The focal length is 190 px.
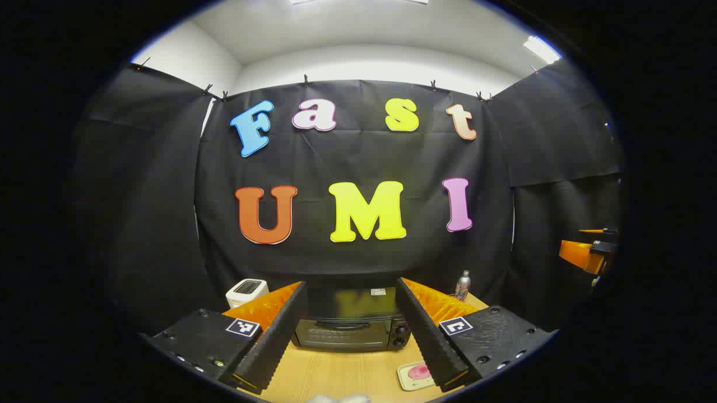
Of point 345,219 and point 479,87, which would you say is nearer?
point 345,219

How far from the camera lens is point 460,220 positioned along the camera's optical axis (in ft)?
2.57

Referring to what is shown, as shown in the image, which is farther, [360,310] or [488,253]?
[488,253]

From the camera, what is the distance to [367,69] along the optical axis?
874mm

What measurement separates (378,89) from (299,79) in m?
0.48

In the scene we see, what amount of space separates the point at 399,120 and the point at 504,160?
624 millimetres

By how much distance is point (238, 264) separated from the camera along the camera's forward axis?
680 mm

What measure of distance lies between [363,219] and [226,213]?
629 mm

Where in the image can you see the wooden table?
(343,374)

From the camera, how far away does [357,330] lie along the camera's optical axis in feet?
1.14

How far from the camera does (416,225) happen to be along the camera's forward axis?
78.8 centimetres

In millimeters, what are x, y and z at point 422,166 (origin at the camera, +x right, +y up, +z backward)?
(300, 186, -823)

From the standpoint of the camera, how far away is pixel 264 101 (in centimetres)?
78.0

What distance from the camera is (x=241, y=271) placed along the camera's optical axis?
0.68 metres

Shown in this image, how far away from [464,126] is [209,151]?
4.451 ft

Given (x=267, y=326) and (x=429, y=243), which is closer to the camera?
(x=267, y=326)

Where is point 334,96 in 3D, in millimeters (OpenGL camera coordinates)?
(-121, 631, -830)

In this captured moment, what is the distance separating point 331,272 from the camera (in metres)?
0.72
